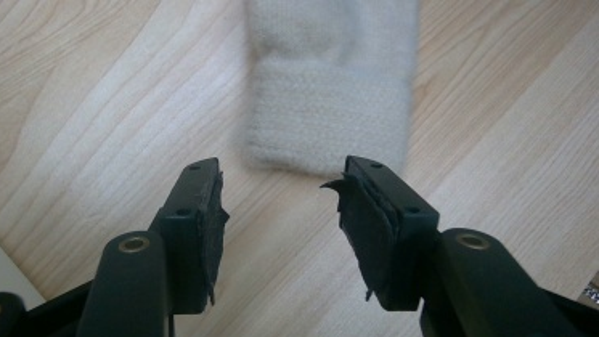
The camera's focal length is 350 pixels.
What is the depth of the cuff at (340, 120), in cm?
17.6
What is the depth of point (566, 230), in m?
0.17
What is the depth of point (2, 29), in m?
0.17
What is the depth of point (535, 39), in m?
0.19
